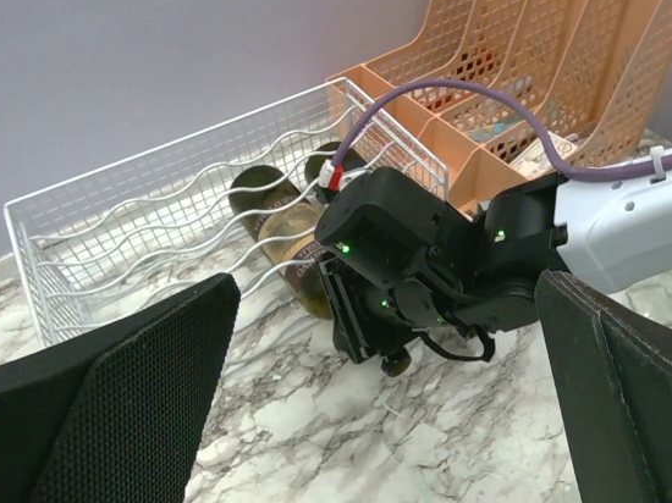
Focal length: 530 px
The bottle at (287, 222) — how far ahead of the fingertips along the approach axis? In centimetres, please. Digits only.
26.9
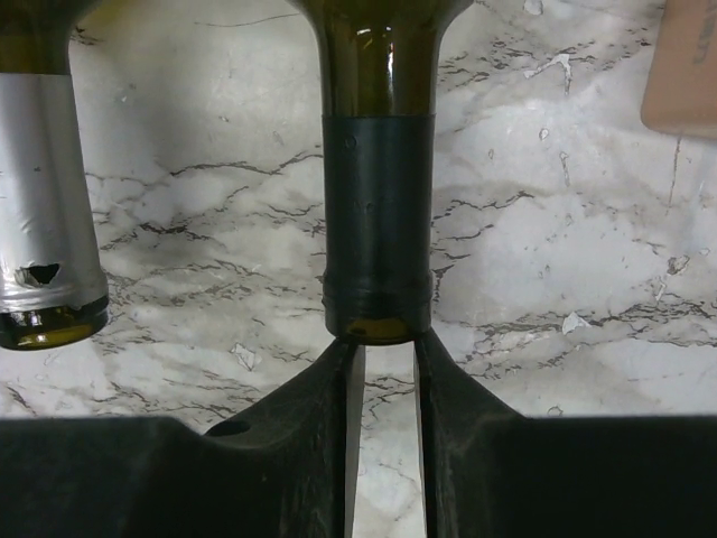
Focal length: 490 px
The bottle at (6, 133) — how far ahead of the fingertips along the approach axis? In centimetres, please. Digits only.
1.4
